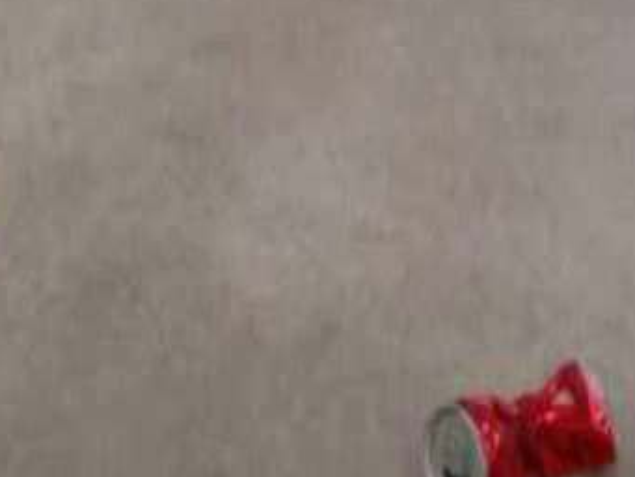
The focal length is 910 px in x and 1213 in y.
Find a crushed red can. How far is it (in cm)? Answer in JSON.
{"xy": [518, 438], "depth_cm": 56.9}
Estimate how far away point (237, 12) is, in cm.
108.0
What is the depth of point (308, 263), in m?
0.755
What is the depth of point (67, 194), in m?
0.820
